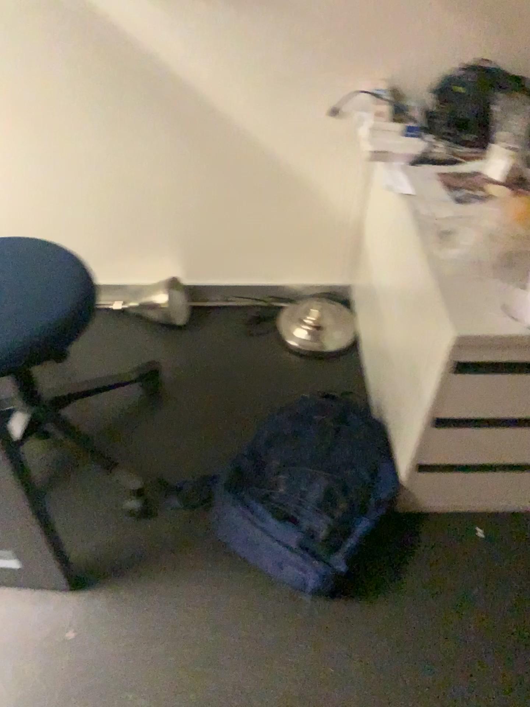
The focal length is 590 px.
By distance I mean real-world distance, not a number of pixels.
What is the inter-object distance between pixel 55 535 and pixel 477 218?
1102mm

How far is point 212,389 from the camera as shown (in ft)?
5.62

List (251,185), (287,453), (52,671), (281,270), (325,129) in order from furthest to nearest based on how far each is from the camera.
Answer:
(281,270) > (251,185) > (325,129) > (287,453) > (52,671)

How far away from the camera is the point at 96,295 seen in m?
1.95

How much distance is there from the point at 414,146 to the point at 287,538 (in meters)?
0.99

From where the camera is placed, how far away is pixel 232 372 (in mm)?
1766

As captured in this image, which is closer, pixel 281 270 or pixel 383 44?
pixel 383 44

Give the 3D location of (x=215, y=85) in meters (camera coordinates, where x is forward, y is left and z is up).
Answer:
(1.49, 0.12, 0.66)

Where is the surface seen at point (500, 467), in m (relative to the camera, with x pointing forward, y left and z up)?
(1.29, -0.51, -0.26)

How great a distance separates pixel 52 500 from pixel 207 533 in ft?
1.29

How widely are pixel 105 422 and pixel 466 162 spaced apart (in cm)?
114

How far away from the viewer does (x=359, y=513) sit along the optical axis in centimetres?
130

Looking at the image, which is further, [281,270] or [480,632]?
[281,270]

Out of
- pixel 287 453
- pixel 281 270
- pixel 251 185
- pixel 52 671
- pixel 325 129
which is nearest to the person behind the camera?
pixel 52 671

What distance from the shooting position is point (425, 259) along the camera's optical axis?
118 centimetres

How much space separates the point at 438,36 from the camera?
4.65ft

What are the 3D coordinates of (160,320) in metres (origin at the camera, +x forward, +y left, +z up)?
(1.90, 0.33, 0.08)

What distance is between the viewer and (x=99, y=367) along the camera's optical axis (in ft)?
5.78

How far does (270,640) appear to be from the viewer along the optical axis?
4.01 feet

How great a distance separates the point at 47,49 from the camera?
144cm

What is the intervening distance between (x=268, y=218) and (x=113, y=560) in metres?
1.04

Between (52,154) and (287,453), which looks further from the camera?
(52,154)

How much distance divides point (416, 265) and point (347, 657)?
32.1 inches
